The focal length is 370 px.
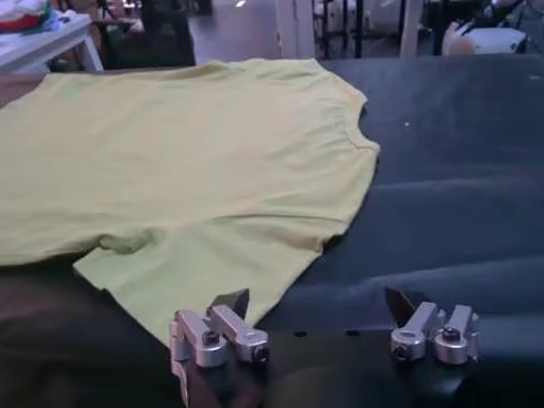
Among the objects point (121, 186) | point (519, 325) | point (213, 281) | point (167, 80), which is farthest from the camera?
point (167, 80)

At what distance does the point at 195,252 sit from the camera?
0.317 meters

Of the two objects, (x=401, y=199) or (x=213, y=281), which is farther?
(x=401, y=199)

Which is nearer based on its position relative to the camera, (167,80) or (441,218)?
(441,218)

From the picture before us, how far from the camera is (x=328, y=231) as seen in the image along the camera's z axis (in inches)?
12.53

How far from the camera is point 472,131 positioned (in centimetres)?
42.6

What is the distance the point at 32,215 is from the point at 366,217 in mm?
329

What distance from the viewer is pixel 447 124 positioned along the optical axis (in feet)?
1.454

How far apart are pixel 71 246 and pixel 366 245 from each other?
0.258 metres

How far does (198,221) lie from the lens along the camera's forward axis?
1.143 feet

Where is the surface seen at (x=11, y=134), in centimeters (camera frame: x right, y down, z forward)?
(-36.0, -9.6, 53.4)

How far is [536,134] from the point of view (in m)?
0.409

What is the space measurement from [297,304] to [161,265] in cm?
11.9

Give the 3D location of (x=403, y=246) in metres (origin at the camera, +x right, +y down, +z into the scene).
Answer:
(0.112, 0.036, 0.300)

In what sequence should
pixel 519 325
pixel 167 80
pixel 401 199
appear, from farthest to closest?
pixel 167 80 > pixel 401 199 > pixel 519 325

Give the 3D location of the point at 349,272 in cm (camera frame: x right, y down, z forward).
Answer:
(6.2, 5.4, 28.7)

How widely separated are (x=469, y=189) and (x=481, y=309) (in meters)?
0.143

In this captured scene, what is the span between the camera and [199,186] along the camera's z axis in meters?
0.392

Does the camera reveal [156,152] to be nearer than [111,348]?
No

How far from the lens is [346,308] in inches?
10.31

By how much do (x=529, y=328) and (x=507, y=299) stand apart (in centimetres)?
2.4

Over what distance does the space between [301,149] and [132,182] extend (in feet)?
0.631

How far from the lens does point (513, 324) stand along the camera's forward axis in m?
0.236
